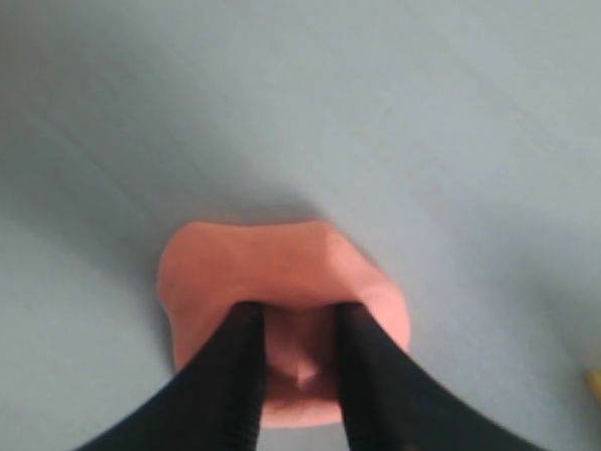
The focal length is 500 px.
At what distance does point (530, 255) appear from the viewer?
4.24 inches

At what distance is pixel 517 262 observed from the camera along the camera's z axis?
0.354 ft

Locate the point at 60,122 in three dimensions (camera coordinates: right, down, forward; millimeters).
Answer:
(-50, -22, 104)

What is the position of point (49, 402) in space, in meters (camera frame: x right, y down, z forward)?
(-0.056, 0.040, 0.115)

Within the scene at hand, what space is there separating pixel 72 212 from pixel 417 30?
8.1cm

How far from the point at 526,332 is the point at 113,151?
0.10m

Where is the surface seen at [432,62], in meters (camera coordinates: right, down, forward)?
(0.027, -0.033, 0.101)

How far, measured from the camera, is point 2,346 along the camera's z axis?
11.3cm

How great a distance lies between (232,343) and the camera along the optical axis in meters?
0.10

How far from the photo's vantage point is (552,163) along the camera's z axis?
104 mm

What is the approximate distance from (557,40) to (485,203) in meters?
0.04

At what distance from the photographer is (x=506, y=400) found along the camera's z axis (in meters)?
0.11

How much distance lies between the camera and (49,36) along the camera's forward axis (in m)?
0.10

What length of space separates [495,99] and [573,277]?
0.136 ft

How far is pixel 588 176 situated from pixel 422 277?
0.04 metres

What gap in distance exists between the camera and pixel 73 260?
10.9 cm

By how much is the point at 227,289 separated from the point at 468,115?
0.06 m

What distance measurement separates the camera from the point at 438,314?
0.360 feet
